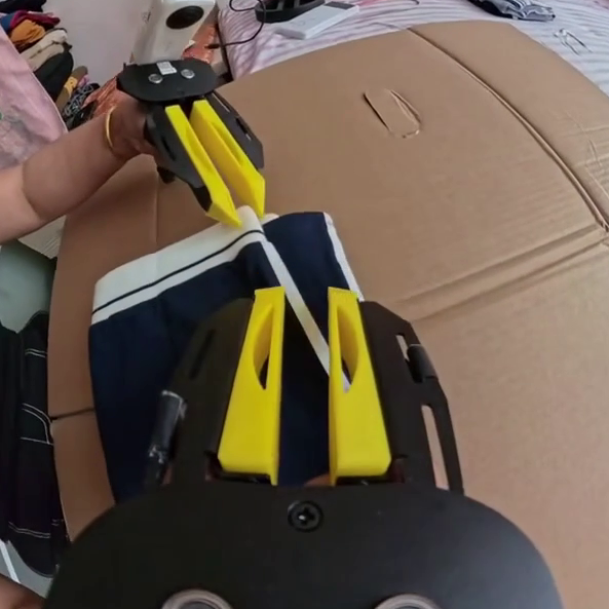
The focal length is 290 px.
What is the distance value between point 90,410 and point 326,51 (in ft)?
2.45

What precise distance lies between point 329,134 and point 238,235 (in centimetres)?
22.0

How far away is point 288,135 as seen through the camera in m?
0.37

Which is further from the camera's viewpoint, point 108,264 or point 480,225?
point 108,264

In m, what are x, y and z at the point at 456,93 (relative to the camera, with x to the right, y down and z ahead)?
(0.232, -0.316, 0.330)

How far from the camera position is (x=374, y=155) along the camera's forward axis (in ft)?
1.06

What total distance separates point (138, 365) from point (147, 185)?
32.5cm

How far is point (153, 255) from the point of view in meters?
0.28

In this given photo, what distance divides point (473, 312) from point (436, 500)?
0.23m

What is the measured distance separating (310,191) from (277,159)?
3.27 inches

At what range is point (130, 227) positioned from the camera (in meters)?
0.40

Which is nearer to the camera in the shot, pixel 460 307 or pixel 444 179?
pixel 460 307

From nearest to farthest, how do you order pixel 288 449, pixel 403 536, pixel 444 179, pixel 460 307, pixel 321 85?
pixel 403 536 < pixel 288 449 < pixel 460 307 < pixel 444 179 < pixel 321 85

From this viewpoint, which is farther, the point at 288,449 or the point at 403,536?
the point at 288,449

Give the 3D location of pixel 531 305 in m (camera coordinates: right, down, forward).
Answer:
(0.210, 0.003, 0.219)

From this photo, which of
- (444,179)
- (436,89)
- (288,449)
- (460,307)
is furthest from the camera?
(436,89)

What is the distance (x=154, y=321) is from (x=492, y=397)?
31.7 cm

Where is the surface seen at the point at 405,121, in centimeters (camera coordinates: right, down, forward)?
(13.8, -24.7, 33.1)

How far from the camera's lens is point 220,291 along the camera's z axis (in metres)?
0.25

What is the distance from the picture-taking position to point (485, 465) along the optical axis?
188mm

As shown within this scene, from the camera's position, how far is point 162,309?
0.862ft

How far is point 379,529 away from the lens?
0.142 ft

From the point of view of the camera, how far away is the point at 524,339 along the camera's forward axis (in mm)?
212
